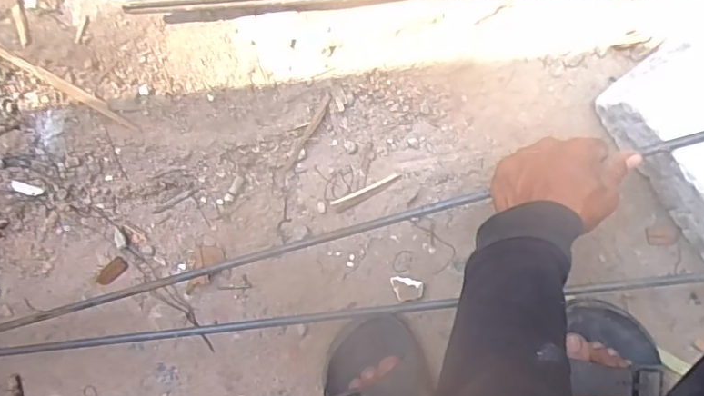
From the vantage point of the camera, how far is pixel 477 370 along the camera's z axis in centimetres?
32.5

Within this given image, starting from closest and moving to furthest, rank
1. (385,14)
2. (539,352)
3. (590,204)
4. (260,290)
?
(539,352) < (590,204) < (385,14) < (260,290)

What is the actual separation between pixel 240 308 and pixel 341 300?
112 millimetres

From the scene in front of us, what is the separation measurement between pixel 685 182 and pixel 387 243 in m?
0.279

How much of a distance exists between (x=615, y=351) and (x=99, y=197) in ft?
1.850

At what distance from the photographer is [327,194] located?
0.573 metres

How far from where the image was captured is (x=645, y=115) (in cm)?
47.4

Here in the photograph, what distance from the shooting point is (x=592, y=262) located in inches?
22.03

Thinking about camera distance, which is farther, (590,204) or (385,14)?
(385,14)

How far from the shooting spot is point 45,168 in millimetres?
557

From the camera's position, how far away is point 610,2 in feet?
1.808

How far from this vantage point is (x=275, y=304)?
0.582 meters

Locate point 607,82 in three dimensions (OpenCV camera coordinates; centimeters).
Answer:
(26.2, -11.9, 56.2)

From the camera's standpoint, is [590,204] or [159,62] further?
[159,62]

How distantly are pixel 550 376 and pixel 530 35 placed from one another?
36.3cm

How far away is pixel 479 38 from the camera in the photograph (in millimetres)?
542

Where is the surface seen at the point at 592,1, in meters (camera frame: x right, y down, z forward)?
(0.241, -0.197, 0.550)

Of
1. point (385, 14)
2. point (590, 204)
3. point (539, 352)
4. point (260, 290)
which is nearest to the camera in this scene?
point (539, 352)

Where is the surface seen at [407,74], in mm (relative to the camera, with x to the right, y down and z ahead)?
(57, -127, 552)

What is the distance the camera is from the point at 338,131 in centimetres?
56.7

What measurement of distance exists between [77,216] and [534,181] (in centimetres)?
46.8

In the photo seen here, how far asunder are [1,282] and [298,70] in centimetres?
40.7
